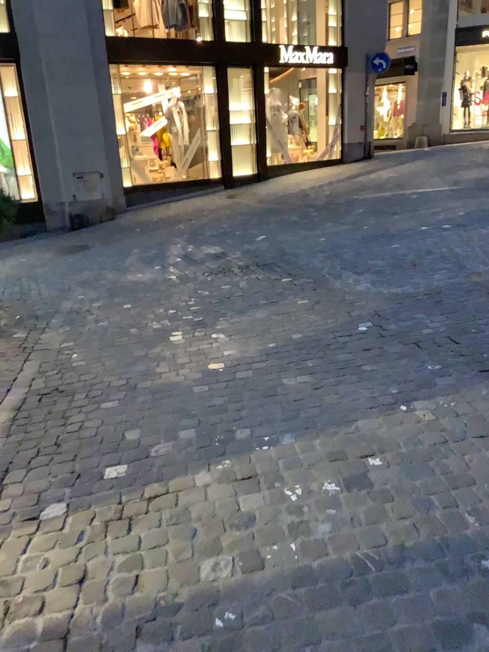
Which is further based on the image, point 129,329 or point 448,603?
point 129,329

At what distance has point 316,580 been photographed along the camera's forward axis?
1677mm

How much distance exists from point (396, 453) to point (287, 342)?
1.52m

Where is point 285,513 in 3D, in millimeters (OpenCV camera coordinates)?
(147, 677, 2004)

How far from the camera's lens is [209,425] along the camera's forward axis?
8.97 ft

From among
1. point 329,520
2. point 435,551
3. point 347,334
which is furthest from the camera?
point 347,334

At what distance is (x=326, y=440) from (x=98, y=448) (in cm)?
108

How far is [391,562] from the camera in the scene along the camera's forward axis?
67.3 inches

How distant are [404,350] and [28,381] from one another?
7.86 ft

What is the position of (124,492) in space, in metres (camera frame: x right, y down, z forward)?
(-0.49, 0.68, 2.26)

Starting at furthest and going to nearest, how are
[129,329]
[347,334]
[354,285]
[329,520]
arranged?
[354,285], [129,329], [347,334], [329,520]

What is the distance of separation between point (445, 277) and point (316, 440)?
2736 millimetres

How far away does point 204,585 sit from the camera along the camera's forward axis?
1.72 meters

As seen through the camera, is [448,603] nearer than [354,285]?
Yes

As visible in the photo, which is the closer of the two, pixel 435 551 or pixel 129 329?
pixel 435 551

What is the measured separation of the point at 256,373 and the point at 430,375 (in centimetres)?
97

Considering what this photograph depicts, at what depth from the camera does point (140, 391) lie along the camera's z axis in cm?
323

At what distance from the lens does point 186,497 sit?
2.17 m

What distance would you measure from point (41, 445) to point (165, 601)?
1333 millimetres

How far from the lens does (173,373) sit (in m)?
3.43

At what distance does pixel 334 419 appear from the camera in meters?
2.62

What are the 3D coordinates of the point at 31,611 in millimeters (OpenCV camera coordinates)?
(-651, 873, 1695)

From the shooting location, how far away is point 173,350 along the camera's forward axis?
12.6 feet
